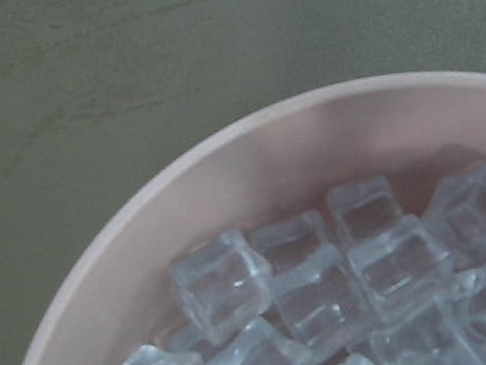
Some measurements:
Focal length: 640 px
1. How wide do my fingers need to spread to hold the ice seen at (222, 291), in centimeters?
2.7 cm.
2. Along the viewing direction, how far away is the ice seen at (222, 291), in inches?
7.3 in.
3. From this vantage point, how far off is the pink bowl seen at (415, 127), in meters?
0.168 m.
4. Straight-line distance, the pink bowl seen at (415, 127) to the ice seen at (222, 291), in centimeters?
7.3 cm.
